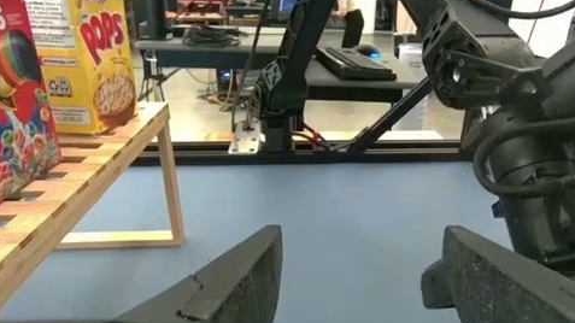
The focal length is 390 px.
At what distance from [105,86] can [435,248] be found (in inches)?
15.19

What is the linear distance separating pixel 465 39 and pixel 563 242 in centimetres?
16.2

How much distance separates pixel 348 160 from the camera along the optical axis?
0.699 m

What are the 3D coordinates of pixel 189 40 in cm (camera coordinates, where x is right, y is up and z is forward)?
(-25.8, 32.4, 108.5)

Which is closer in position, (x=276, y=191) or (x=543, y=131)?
(x=543, y=131)

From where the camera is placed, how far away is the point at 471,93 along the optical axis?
0.909 feet

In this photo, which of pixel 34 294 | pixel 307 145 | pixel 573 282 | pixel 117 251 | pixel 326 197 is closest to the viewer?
pixel 573 282

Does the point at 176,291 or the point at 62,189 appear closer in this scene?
the point at 176,291

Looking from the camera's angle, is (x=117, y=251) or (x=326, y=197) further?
(x=326, y=197)

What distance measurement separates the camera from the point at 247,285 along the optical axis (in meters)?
0.075

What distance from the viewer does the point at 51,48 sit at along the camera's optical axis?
29.8 cm

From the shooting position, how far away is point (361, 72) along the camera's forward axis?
1.060 metres

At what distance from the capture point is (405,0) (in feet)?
1.142

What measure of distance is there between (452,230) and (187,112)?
3604mm

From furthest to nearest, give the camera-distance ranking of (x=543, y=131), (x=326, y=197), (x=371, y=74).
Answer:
1. (x=371, y=74)
2. (x=326, y=197)
3. (x=543, y=131)

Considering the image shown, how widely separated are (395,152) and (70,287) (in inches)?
20.86

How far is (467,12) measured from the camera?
12.20 inches

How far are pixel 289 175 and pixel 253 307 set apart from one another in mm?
570

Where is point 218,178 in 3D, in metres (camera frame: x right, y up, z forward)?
(-0.108, -0.029, 0.643)

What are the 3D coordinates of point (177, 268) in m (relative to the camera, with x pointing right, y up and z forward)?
(-0.118, -0.117, 0.436)

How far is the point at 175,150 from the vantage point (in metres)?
0.742

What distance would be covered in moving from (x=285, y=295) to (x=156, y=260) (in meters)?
0.157

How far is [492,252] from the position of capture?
81 mm
